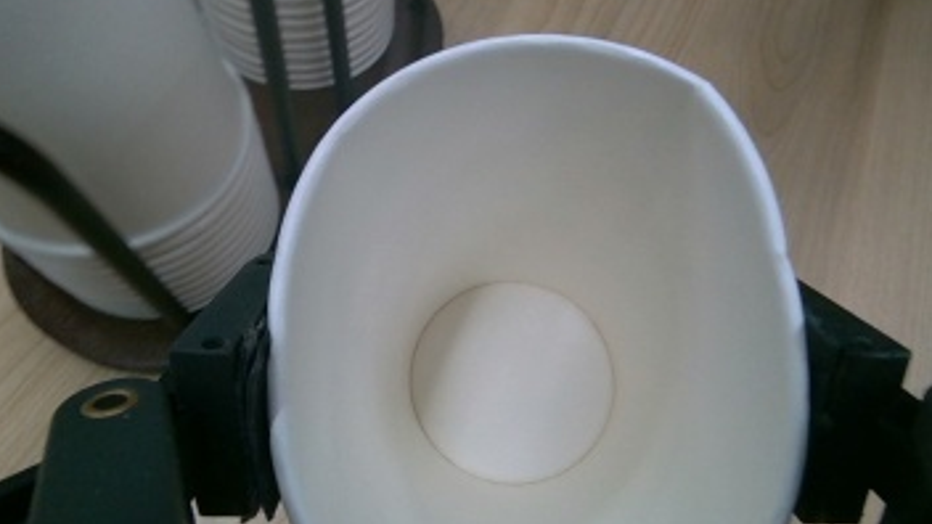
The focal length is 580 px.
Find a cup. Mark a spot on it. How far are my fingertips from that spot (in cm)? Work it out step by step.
Where the fingertips would meet: at (494, 313), depth ≈ 11.4 cm
Cup: at (520, 395), depth ≈ 14.5 cm
Forward = object depth − fingertip depth = 14.5 − 11.4 = 3.1 cm
Right of the fingertips ≈ 0.9 cm
Down from the fingertips ≈ 2.3 cm
Straight-line distance = √(forward² + right² + down²) = √(3.1² + 0.9² + 2.3²) = 4.0 cm
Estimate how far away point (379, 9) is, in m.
0.218
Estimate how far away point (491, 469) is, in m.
0.140
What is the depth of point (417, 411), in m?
0.147
